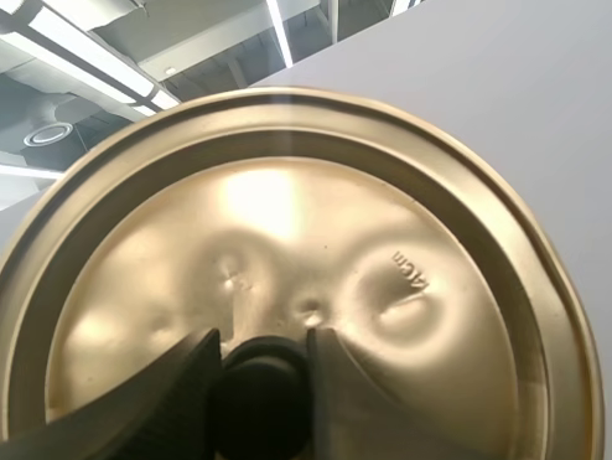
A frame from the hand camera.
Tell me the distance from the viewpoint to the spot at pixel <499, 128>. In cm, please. Close to 21.4 cm.
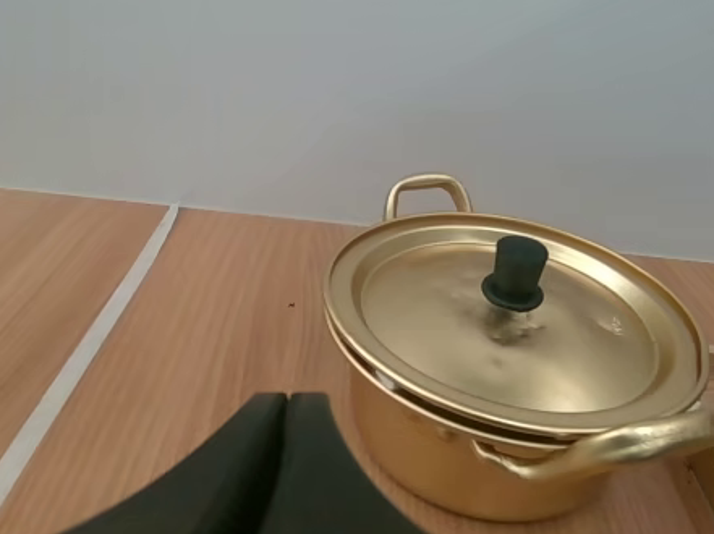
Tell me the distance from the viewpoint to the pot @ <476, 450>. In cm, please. Close to 22.9 cm.
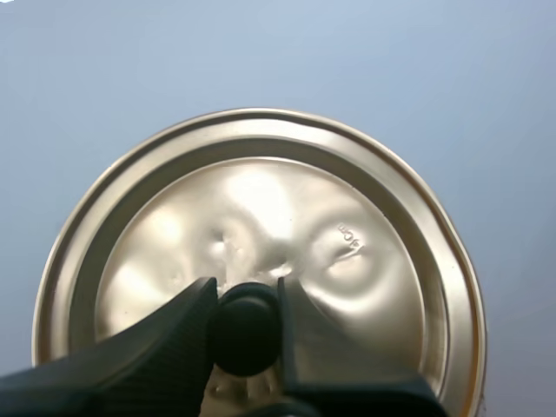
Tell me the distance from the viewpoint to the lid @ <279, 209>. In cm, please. Close to 14.0 cm.
